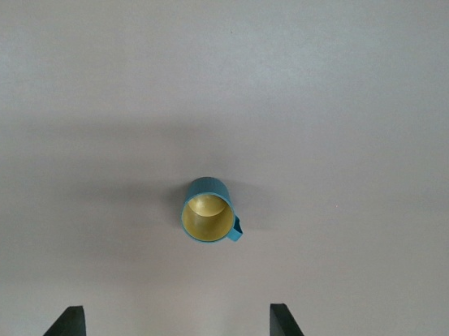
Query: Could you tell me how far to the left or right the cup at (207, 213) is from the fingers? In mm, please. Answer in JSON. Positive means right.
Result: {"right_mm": 30}
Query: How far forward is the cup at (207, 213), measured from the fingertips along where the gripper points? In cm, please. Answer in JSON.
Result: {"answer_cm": 39.4}
